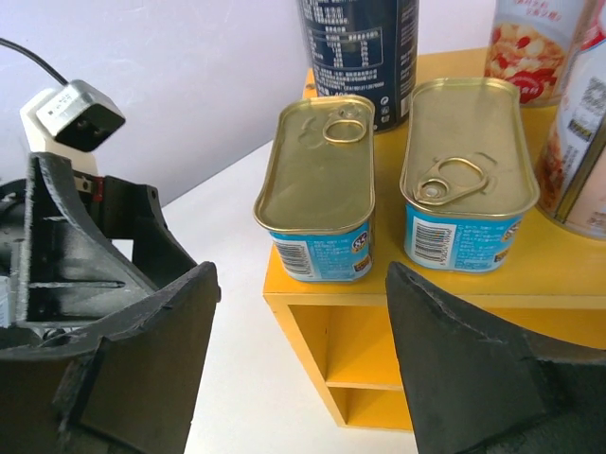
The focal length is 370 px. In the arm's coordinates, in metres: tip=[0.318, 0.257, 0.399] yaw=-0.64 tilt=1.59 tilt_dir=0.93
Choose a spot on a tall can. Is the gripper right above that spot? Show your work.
Tall can: pixel (361, 42)
Going straight down, the gripper lands at: (368, 442)
Offset right in the picture ≈ 0.040 m
Offset up in the picture ≈ 0.138 m
Picture right, in the arm's axes = (cos(yaw), sin(yaw)) = (cos(-0.64), sin(-0.64)) = (0.802, -0.597)
Picture up, in the arm's axes = (-sin(yaw), cos(yaw)) = (0.597, 0.802)
Move = offset right × picture right + offset up × picture up = 0.040 × (0.802, -0.597) + 0.138 × (0.597, 0.802) = (0.114, 0.087) m
Goal = tip + move = (0.318, 0.257) + (0.114, 0.087) = (0.432, 0.344) m
Length of the move = √(0.114² + 0.087²) = 0.143 m
Lined up (within 0.02 m)? 0.143 ≥ 0.02, so no
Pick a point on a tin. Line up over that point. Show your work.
Tin: pixel (468, 183)
Going straight down, the gripper lands at: (368, 442)
Offset right in the picture ≈ 0.075 m
Offset up in the picture ≈ 0.036 m
Picture right, in the arm's axes = (cos(yaw), sin(yaw)) = (cos(-0.64), sin(-0.64)) = (0.802, -0.597)
Picture up, in the arm's axes = (-sin(yaw), cos(yaw)) = (0.597, 0.802)
Move = offset right × picture right + offset up × picture up = 0.075 × (0.802, -0.597) + 0.036 × (0.597, 0.802) = (0.082, -0.016) m
Goal = tip + move = (0.318, 0.257) + (0.082, -0.016) = (0.400, 0.241) m
Length of the move = √(0.082² + (-0.016)²) = 0.084 m
Already lined up (within 0.02 m)? 0.084 ≥ 0.02, so no
